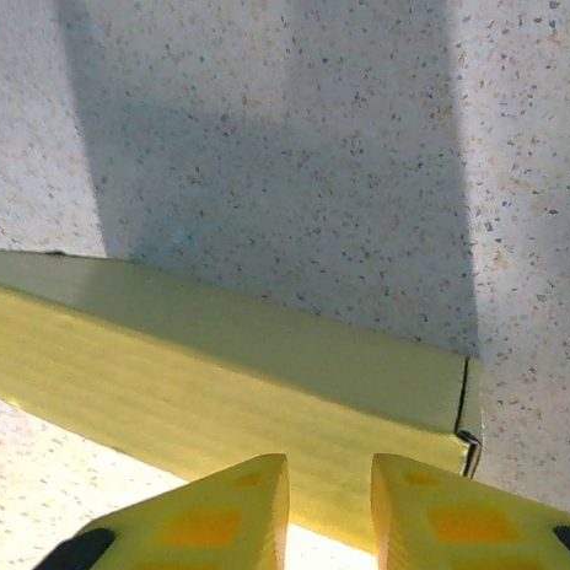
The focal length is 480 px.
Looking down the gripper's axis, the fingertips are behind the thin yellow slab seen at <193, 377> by 3 cm.
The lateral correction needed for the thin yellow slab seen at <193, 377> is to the left.
